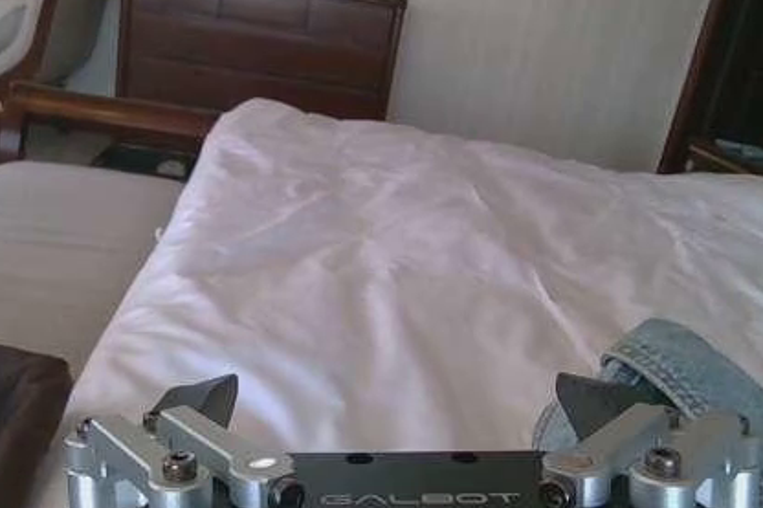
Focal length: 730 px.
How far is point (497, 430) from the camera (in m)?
0.579
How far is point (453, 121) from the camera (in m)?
3.801
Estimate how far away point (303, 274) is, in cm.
78.7
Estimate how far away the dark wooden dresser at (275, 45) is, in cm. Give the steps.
True size ≈ 115.2 cm
Edge pixels: (121, 21), (392, 64)
Apparent size = √((392 − 121)² + (64 − 21)²) = 274 px
Depth = focal length × true size / apparent size = 730 × 115.2 / 274 = 306.9 cm
